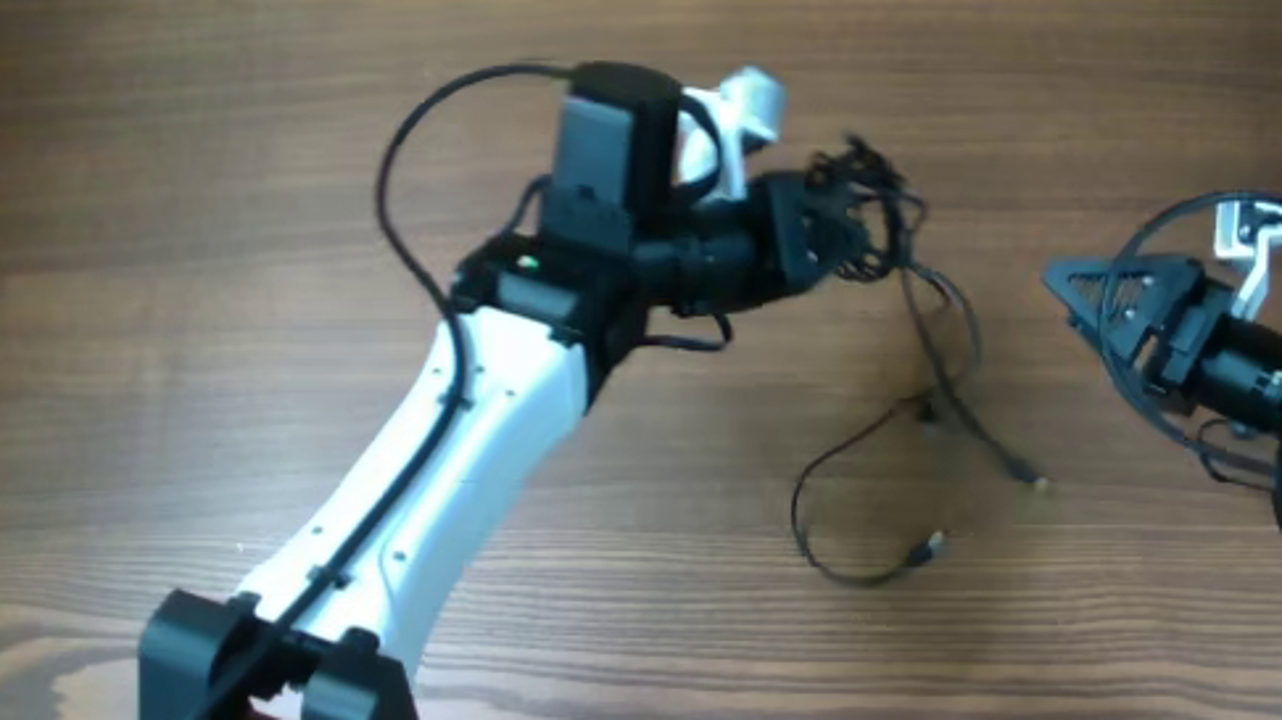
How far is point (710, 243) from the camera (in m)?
0.659
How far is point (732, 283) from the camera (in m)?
0.677
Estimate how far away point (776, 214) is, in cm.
66.0
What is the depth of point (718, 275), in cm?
66.7
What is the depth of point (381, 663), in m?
0.423
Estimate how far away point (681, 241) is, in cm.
64.8
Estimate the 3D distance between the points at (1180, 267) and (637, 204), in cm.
30.2
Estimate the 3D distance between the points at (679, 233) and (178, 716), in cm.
34.2
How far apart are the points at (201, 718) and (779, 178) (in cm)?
39.4
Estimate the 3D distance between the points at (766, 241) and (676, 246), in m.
0.055
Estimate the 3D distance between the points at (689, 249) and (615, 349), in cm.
9.9
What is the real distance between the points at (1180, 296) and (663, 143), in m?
0.296
